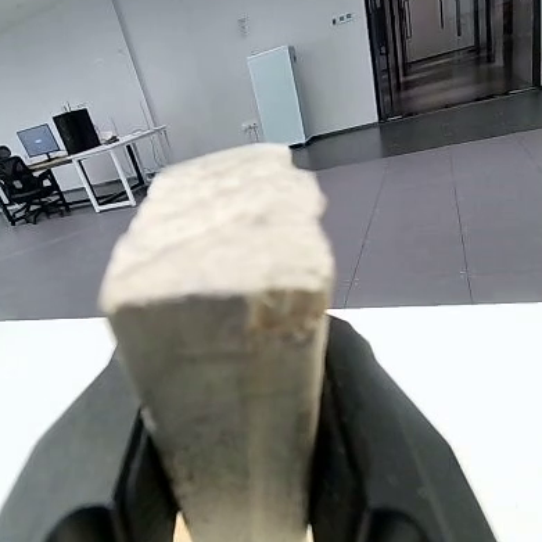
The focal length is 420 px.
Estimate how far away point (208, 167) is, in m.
0.077
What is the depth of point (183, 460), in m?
0.063
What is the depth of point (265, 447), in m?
0.062
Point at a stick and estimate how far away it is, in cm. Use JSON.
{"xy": [191, 250], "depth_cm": 5.7}
